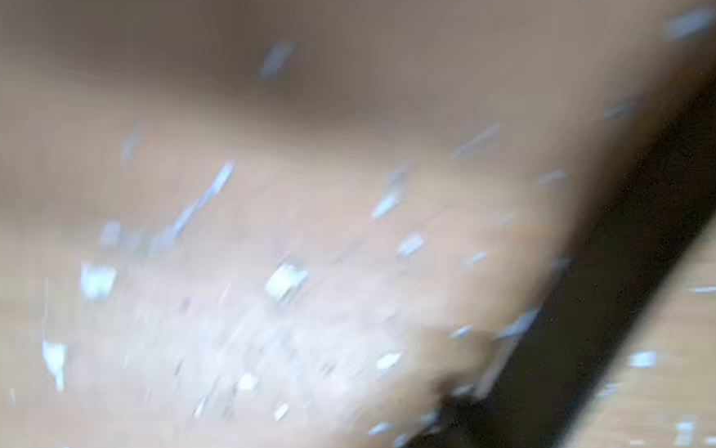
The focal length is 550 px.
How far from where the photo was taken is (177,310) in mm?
147

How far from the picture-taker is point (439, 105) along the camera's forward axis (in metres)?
0.149

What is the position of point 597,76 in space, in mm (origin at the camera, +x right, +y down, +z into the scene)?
(59, -34, 157)

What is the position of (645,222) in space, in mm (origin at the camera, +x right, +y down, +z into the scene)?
(75, 1, 162)

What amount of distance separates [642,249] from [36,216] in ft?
0.519

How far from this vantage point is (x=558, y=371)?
0.160 metres

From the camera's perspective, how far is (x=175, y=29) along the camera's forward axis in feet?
0.415

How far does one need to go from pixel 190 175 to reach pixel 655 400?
0.563ft

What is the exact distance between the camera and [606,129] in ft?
0.535

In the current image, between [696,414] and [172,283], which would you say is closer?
[172,283]

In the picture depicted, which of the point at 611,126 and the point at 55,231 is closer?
the point at 55,231

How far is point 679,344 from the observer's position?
0.195 metres

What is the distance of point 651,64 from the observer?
0.526 ft

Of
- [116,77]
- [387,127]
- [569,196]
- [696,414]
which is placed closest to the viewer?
[116,77]

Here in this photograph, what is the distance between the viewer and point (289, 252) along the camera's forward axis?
0.492 feet

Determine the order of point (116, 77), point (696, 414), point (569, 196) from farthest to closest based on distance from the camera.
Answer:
point (696, 414) > point (569, 196) > point (116, 77)

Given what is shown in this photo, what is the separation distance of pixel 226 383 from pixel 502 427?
8.2 cm

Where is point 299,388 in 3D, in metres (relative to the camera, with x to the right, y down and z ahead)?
(-0.019, 0.048, 0.165)

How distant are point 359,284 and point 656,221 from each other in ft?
0.258

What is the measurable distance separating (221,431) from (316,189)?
0.078 meters

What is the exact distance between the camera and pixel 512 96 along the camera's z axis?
15.3 cm

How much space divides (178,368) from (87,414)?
31 mm
